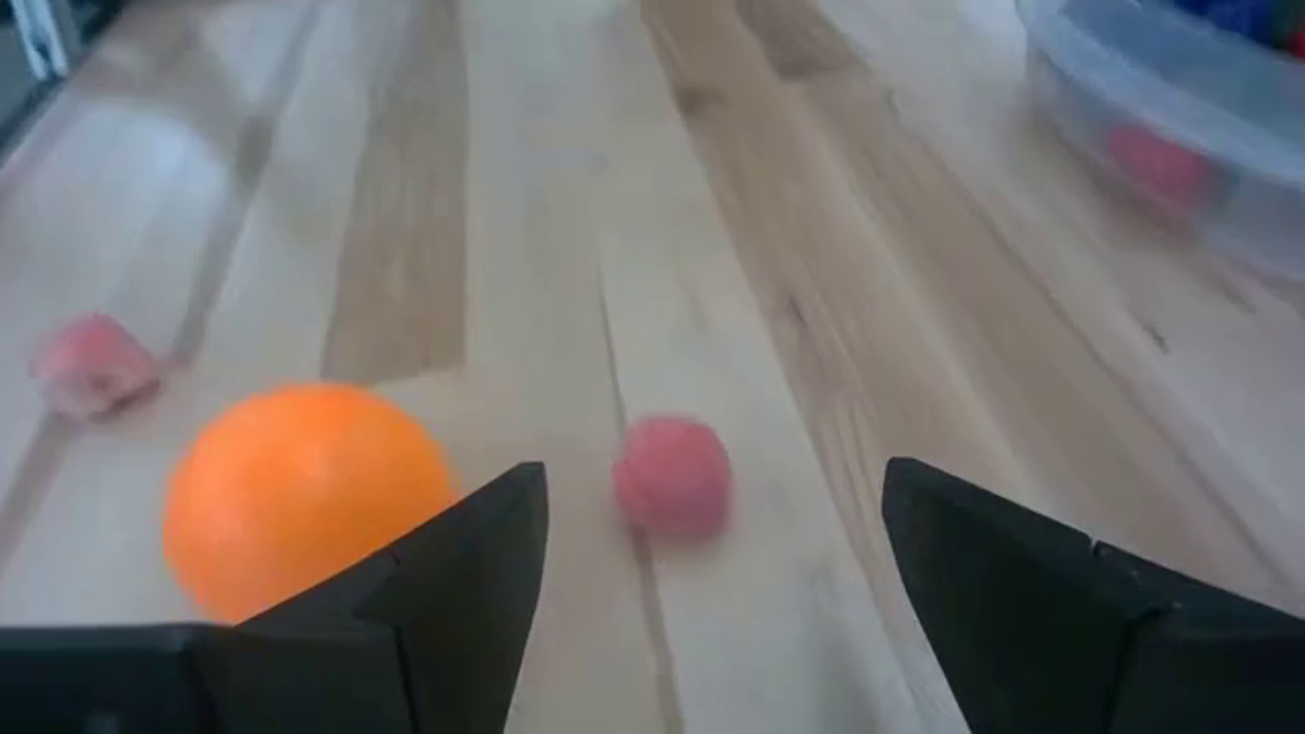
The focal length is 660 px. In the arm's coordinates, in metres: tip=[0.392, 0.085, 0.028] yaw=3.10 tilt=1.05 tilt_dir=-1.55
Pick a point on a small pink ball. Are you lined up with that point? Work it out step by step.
Small pink ball: at (673, 482)
Going straight down, the gripper lands at: (728, 582)
Offset right in the image ≈ -0.010 m
Offset up in the image ≈ 0.014 m
Image right, in the arm's axes = (cos(yaw), sin(yaw)) = (cos(3.10), sin(3.10)) = (-0.999, 0.042)
Image up, in the arm's axes = (-sin(yaw), cos(yaw)) = (-0.042, -0.999)
Move = offset right × image right + offset up × image up = -0.010 × (-0.999, 0.042) + 0.014 × (-0.042, -0.999) = (0.009, -0.014) m
New position = tip + move = (0.392, 0.085) + (0.009, -0.014) = (0.401, 0.071) m
Length of the move = √(0.009² + (-0.014)²) = 0.017 m
Lined up (within 0.02 m)? 0.017 < 0.02, so yes
